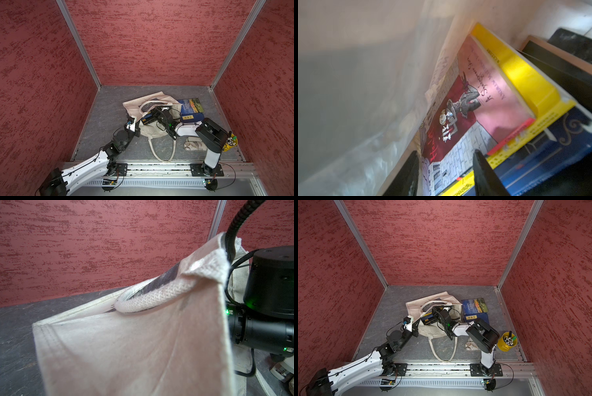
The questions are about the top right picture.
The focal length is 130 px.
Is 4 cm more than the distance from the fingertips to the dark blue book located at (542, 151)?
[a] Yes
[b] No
b

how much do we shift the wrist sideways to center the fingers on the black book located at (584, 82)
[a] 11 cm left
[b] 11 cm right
b

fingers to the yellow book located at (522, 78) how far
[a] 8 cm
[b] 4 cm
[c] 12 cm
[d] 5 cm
a

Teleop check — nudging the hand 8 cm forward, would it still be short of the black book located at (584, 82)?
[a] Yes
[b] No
b

